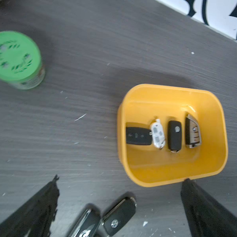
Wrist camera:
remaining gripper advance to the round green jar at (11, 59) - 137 mm
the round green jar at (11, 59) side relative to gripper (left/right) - Left
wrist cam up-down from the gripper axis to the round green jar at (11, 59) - 69 mm up
